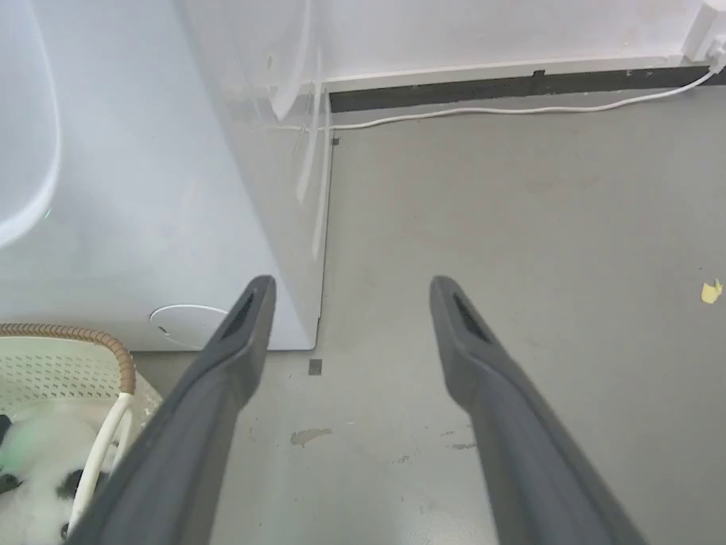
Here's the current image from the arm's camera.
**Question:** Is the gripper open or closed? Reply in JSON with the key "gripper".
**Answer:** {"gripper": "open"}

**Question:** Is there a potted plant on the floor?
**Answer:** No, there is no potted plant on the floor.

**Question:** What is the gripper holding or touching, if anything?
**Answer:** The gripper isn't holding or touching anything.

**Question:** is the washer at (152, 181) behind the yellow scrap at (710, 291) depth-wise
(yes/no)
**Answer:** No.

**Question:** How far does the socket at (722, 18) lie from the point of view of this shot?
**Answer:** Its depth is about 24.8in.

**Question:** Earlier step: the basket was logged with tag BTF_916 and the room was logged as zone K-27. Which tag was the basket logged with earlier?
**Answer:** The basket was logged with tag BTF_916.

